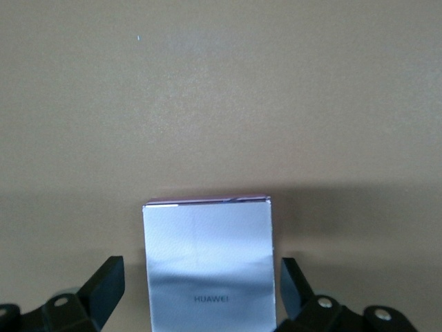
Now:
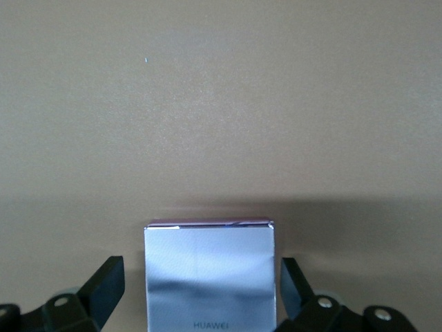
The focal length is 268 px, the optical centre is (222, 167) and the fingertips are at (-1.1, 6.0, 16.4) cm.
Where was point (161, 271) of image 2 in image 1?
[162, 257]
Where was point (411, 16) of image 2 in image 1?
out of view
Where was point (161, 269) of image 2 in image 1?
[161, 254]
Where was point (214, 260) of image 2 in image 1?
[213, 242]
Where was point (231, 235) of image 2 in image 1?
[229, 212]
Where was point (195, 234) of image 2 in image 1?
[193, 212]
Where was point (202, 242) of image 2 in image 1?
[200, 221]
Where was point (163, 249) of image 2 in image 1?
[162, 230]
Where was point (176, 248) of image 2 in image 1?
[175, 229]
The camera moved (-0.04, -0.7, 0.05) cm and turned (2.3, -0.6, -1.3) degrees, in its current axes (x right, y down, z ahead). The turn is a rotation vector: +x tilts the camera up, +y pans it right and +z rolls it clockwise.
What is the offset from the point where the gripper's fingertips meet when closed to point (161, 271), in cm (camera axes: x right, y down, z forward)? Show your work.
Match in image 1: (162, 257)
Lens distortion: small
With the camera's turn undone = (162, 257) rotated by (-2.3, 0.6, 1.3) degrees = (162, 268)
Disparity in y = 268 - 271 = -3 px, too small to triangulate
Depth: about 15.1 cm
Right of the camera = (x - centre x) * depth / focal length = (161 - 222) * 15.1 / 268 = -3.4 cm
Down from the camera = (y - centre y) * depth / focal length = (271 - 167) * 15.1 / 268 = 5.9 cm
Offset = (right, down, depth) - fingertips = (-3.4, 5.9, 15.1) - (-1.1, 6.0, 16.4) = (-2.3, -0.1, -1.3) cm
Between the fingers? maybe
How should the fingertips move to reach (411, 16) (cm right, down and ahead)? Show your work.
Match in image 1: out of view, so can't triangulate
Depth: about 15.5 cm
Right of the camera = (x - centre x) * depth / focal length = (411 - 222) * 15.5 / 268 = 10.9 cm
Down from the camera = (y - centre y) * depth / focal length = (16 - 167) * 15.5 / 268 = -8.7 cm
Offset = (right, down, depth) - fingertips = (10.9, -8.7, 15.5) - (-1.1, 6.0, 16.4) = (12.0, -14.7, -0.9) cm
Between the fingers? no
